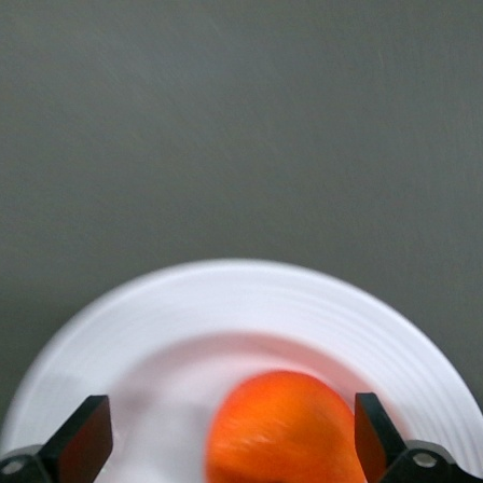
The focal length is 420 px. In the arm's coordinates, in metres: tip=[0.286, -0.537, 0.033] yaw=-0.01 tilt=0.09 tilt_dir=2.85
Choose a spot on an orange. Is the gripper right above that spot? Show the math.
Orange: at (280, 460)
Spot straight below the gripper: (234, 421)
Error right in the image ≈ 0.018 m
Error up in the image ≈ -0.011 m
Image right, in the arm's axes = (cos(yaw), sin(yaw)) = (cos(-0.01), sin(-0.01)) = (1.000, -0.010)
Image up, in the arm's axes = (-sin(yaw), cos(yaw)) = (0.010, 1.000)
Move = error right · image right + error up · image up = 0.018 · (1.000, -0.010) + (-0.011) · (0.010, 1.000) = (0.018, -0.011) m
New position = tip + move = (0.286, -0.537) + (0.018, -0.011) = (0.304, -0.548) m
Distance to move = √(0.018² + (-0.011)²) = 0.021 m
Lined up (within 0.02 m)? 0.021 ≥ 0.02, so no
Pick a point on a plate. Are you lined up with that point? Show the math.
Plate: at (169, 340)
Spot straight below the gripper: (234, 421)
Error right in the image ≈ -0.035 m
Error up in the image ≈ 0.024 m
Image right, in the arm's axes = (cos(yaw), sin(yaw)) = (cos(-0.01), sin(-0.01)) = (1.000, -0.010)
Image up, in the arm's axes = (-sin(yaw), cos(yaw)) = (0.010, 1.000)
Move = error right · image right + error up · image up = -0.035 · (1.000, -0.010) + 0.024 · (0.010, 1.000) = (-0.035, 0.024) m
New position = tip + move = (0.286, -0.537) + (-0.035, 0.024) = (0.251, -0.513) m
Distance to move = √((-0.035)² + 0.024²) = 0.042 m
Lined up (within 0.02 m)? 0.042 ≥ 0.02, so no
